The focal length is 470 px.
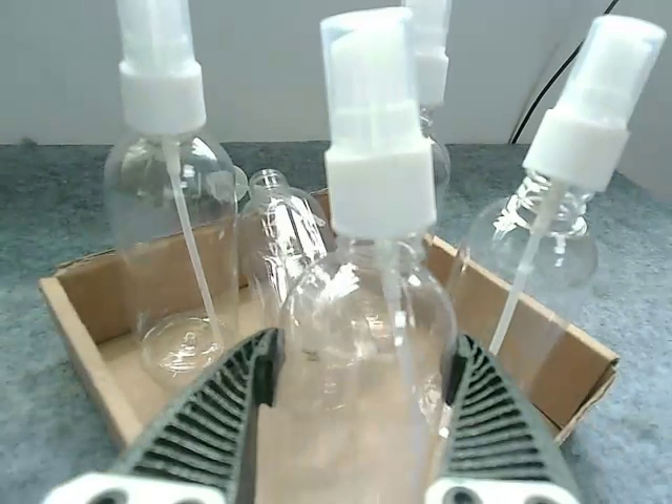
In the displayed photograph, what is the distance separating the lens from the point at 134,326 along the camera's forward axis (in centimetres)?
19.6

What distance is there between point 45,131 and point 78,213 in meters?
0.109

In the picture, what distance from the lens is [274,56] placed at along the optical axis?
368 millimetres

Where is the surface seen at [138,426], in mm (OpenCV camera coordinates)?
(-58, 48, 132)

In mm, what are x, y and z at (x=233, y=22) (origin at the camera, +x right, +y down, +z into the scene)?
(-84, -167, 346)

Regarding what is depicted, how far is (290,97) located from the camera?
0.391 m

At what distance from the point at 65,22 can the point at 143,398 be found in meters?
0.267

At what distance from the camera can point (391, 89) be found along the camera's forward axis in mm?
86

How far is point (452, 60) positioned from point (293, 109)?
5.82 inches

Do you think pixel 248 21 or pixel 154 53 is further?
pixel 248 21

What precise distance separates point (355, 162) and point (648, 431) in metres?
0.200

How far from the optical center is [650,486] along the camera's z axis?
0.185 m

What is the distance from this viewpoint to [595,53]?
0.400 ft

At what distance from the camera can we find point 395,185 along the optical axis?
0.091 meters

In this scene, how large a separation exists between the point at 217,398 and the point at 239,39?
1.064 ft

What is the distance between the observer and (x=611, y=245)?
343mm

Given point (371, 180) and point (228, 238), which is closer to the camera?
point (371, 180)

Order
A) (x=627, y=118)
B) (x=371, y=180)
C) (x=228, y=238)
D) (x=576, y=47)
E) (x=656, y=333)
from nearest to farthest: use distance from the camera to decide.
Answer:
(x=371, y=180) < (x=627, y=118) < (x=228, y=238) < (x=656, y=333) < (x=576, y=47)

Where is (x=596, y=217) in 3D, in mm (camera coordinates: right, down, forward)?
(195, -27, 374)

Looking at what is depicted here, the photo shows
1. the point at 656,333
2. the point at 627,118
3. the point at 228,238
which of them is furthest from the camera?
the point at 656,333

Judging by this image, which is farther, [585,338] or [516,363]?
[585,338]

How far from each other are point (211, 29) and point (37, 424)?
0.927ft

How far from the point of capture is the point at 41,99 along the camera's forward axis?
0.334m
